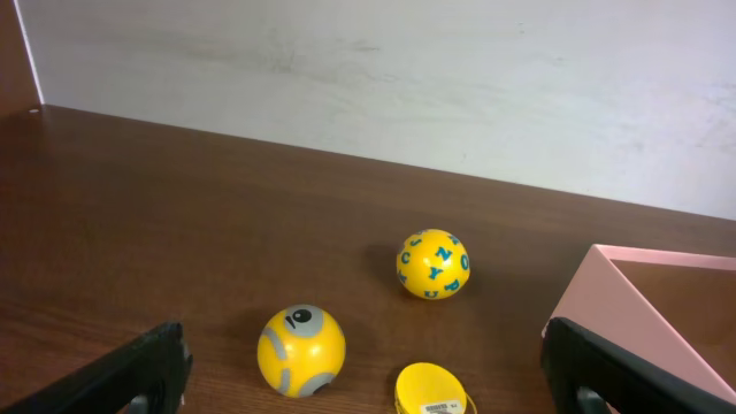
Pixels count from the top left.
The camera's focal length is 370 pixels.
With the camera turned upside down around its lens axis, which side of the lettered ball at column 432, row 260 would the yellow ball at column 303, row 338 be on, right or left?
right

Starting a slow downward pan at the top of the picture, which would a viewer see before the other: the lettered ball at column 432, row 260 or the yellow ball at column 303, row 338?
the lettered ball

Seen from in front of a backlit sign showing this photo, does the yellow ball at column 303, row 338 appear to the right or left of the lettered ball at column 432, row 260?
left

